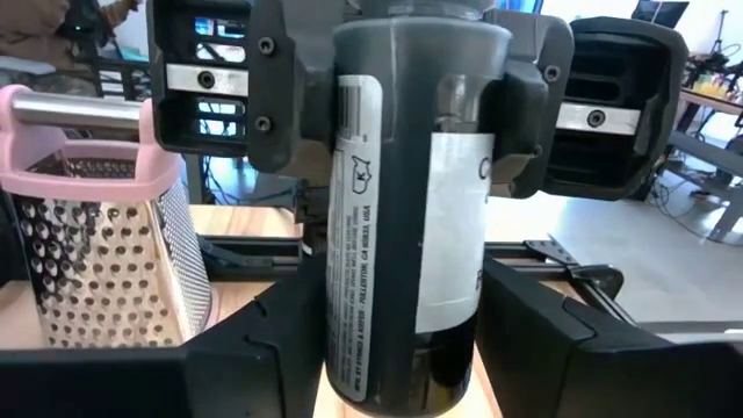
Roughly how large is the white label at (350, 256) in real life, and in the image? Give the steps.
Physical span ~ 7.0 cm
Endpoints: (344, 394), (360, 75)
Span in the image = sqrt((360 - 344)**2 + (394 - 75)**2) = 319 px
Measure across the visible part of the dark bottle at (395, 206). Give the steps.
Physical span ~ 3.3 cm
Endpoints: (329, 204), (484, 210)
Span in the image = sqrt((484 - 329)**2 + (210 - 204)**2) = 155 px
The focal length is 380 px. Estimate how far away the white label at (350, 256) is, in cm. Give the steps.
Depth = focal length * physical span / span in the image = 380 * 7.0 / 319 = 8.3 cm
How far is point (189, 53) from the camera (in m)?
0.136
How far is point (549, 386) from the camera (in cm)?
6.6
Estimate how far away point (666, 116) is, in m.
0.129
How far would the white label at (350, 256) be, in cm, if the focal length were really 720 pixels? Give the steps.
Depth = focal length * physical span / span in the image = 720 * 7.0 / 319 = 15.8 cm
